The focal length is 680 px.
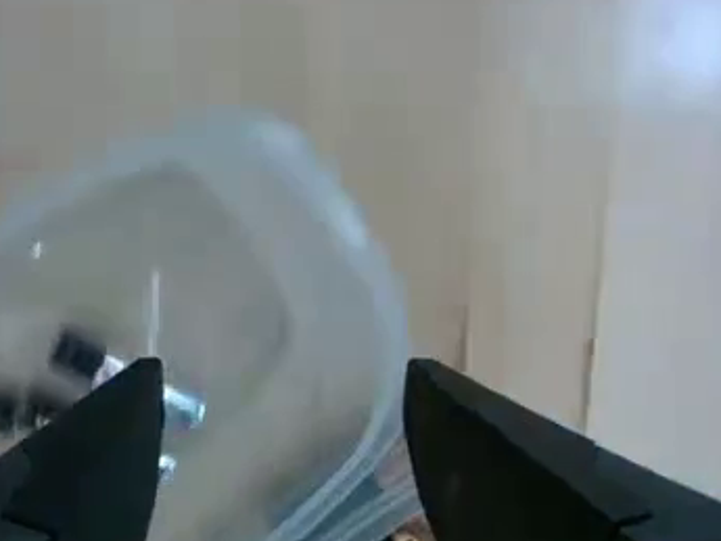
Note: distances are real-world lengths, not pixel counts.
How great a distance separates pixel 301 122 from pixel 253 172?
0.020 meters

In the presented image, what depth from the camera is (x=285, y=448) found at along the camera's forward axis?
21.0 cm

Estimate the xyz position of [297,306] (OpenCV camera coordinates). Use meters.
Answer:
(-0.019, 0.011, 0.204)

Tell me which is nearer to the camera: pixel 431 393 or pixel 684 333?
pixel 431 393

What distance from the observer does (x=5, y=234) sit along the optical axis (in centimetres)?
16.8

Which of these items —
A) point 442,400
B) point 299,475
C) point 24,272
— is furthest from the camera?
point 299,475

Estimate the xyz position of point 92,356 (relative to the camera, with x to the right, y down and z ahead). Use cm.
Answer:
(-7.5, 2.4, 18.2)

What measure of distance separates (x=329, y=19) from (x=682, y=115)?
0.129 metres

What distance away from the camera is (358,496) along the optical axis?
223 mm

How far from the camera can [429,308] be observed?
223 millimetres

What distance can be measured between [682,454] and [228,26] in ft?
0.738

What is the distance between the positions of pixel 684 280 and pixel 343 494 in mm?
142

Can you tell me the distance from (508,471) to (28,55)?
0.154m

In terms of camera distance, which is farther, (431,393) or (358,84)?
(358,84)

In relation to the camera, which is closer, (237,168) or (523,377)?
(237,168)

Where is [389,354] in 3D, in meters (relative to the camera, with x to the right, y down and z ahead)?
(0.008, 0.026, 0.219)

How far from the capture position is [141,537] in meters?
0.085

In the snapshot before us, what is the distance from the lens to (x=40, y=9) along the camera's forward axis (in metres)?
0.164

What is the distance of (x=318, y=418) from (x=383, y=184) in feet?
0.246

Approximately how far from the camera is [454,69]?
21.3 centimetres

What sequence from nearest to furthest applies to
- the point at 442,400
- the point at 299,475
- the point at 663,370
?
the point at 442,400 < the point at 299,475 < the point at 663,370

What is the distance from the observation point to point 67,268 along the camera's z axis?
176mm

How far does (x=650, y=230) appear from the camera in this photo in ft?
0.829
